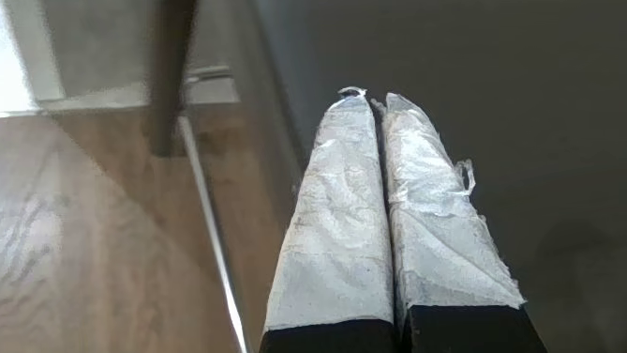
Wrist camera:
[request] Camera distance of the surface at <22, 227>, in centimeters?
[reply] The camera is 77.7 cm from the surface at <22, 227>.
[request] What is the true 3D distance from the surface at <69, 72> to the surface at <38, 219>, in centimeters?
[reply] Roughly 21.8 cm.
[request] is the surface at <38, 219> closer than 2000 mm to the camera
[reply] Yes
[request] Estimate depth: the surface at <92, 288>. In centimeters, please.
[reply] Close to 76.7 cm.
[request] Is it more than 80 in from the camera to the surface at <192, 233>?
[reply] No
